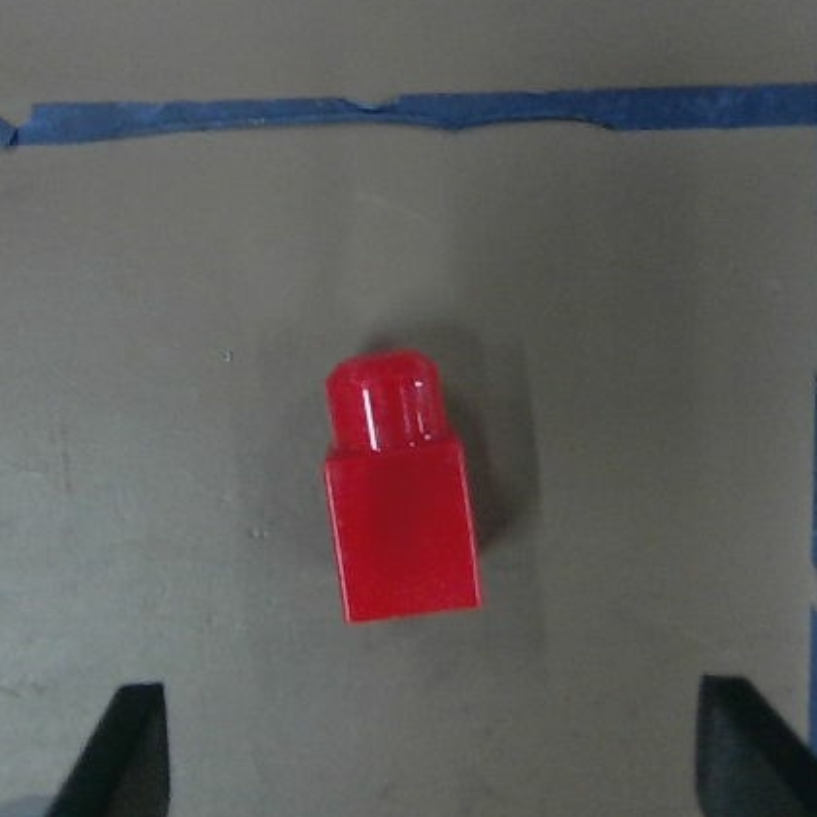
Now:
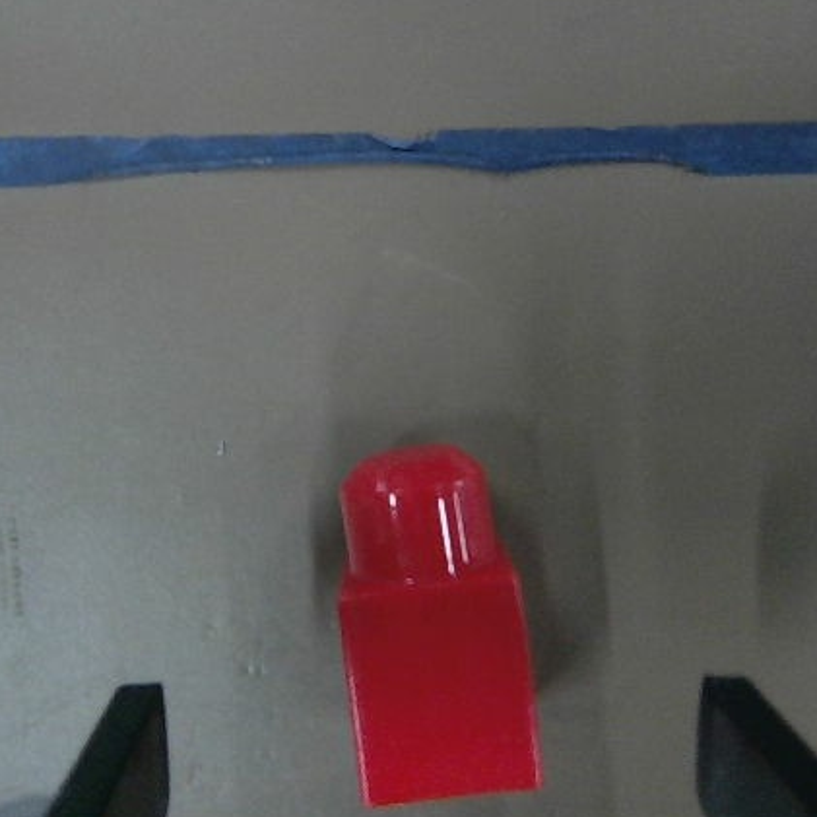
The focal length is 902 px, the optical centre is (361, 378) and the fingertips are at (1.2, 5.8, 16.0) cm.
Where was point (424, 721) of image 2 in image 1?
[391, 557]
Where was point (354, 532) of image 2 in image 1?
[335, 418]
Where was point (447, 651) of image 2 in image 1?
[408, 504]
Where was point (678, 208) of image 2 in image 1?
[592, 157]
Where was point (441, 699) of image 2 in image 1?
[404, 540]
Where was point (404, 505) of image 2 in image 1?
[374, 396]
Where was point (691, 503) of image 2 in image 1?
[605, 396]
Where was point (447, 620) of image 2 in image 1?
[408, 479]
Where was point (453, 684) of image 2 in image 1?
[413, 528]
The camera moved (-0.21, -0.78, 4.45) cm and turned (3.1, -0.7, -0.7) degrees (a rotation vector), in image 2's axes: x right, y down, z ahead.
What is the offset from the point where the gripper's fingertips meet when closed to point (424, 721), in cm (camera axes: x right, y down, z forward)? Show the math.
Same point in image 1: (391, 557)
Lens distortion: small
With the camera's turn undone = (391, 557) rotated by (-3.1, 0.7, 0.7) degrees = (400, 609)
Disparity in y = 609 - 721 = -112 px
Pixels from centre = 609 - 378 = 231 px
Depth = (focal length × move down - pixels from centre × move ahead) / disparity = (902 × (-0.78) - 231 × 4.45) / (-112) = (-703.56 - 1027.95) / (-112) = -1731.51 / (-112) = 15.5 cm
Right of the camera = (x - centre x) × depth / focal length = (424 - 361) × 15.5 / 902 = 1.1 cm
Down from the camera = (y - centre y) × depth / focal length = (721 - 378) × 15.5 / 902 = 5.9 cm
Offset = (right, down, depth) - fingertips = (1.1, 5.9, 15.5) - (1.2, 5.8, 16.0) = (-0.1, 0.1, -0.5) cm
Would closing now pinch that exact spot? yes
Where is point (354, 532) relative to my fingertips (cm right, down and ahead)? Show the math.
Same point in image 1: (335, 418)
Lens distortion: small
With the camera's turn undone = (335, 418) rotated by (-3.1, 0.7, 0.7) degrees = (345, 467)
Disparity in y = 467 - 532 = -65 px
Pixels from centre = 467 - 378 = 89 px
Depth = (focal length × move down - pixels from centre × move ahead) / disparity = (902 × (-0.78) - 89 × 4.45) / (-65) = (-703.56 - 396.05) / (-65) = -1099.61 / (-65) = 16.9 cm
Right of the camera = (x - centre x) × depth / focal length = (354 - 361) × 16.9 / 902 = -0.1 cm
Down from the camera = (y - centre y) × depth / focal length = (532 - 378) × 16.9 / 902 = 2.9 cm
Offset = (right, down, depth) - fingertips = (-0.1, 2.9, 16.9) - (1.2, 5.8, 16.0) = (-1.3, -2.9, 0.9) cm
Would closing now pinch that exact spot? no
